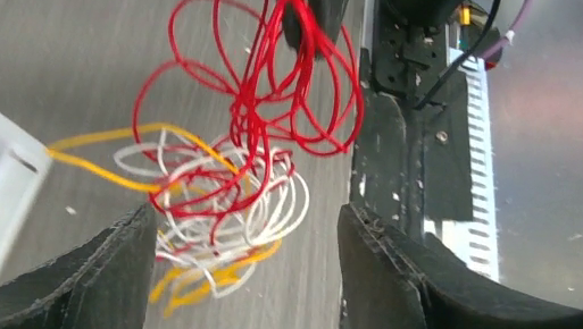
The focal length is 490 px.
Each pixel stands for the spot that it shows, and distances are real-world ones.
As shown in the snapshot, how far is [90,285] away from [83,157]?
0.866 ft

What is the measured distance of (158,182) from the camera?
334 millimetres

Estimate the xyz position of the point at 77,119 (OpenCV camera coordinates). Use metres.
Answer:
(-0.149, -0.031, 0.332)

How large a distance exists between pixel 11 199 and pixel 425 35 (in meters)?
0.365

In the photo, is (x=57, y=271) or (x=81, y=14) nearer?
(x=57, y=271)

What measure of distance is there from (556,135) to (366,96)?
19.3 cm

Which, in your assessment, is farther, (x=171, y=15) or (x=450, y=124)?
(x=450, y=124)

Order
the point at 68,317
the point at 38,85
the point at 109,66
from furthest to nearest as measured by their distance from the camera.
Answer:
the point at 109,66
the point at 38,85
the point at 68,317

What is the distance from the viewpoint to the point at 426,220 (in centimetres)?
39.0

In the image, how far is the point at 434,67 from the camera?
0.446 metres

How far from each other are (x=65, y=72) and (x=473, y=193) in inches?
13.12

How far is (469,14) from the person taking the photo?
1.643 ft

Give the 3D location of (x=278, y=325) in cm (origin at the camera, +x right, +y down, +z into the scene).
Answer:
(-0.9, 10.6, 32.5)

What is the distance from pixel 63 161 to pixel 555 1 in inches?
20.96

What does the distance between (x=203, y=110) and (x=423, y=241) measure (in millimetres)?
194

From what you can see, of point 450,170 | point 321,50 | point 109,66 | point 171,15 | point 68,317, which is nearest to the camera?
point 68,317

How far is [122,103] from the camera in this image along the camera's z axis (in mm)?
347

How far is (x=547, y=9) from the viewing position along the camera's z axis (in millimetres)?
544

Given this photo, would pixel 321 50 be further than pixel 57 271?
Yes

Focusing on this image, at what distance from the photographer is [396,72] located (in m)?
0.429

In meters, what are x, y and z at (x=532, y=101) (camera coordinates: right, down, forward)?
(0.229, -0.060, 0.479)

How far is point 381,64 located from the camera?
428mm

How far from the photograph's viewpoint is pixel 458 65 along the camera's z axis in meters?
0.429
